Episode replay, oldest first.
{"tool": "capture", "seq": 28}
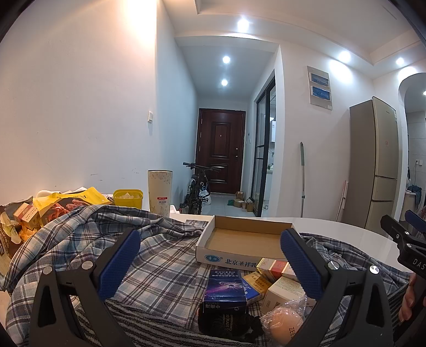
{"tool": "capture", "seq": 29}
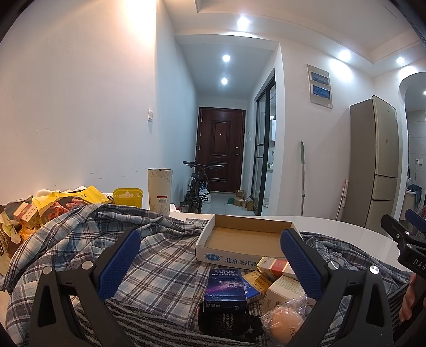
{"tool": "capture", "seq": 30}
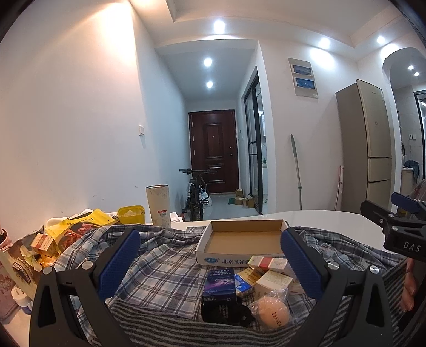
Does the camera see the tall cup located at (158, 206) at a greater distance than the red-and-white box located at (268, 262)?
yes
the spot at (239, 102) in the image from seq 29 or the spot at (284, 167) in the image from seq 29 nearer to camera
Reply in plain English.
The spot at (284, 167) in the image from seq 29, by the look of it.
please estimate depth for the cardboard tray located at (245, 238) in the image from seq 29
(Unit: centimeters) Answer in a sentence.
The camera is 42.3 centimeters from the cardboard tray located at (245, 238) in the image from seq 29.
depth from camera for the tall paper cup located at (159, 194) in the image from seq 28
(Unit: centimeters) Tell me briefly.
Around 50.4 centimeters.
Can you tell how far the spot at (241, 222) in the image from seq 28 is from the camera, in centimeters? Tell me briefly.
Roughly 47.1 centimeters.
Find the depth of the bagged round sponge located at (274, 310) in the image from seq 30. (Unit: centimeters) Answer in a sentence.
It's roughly 15.6 centimeters from the lens.
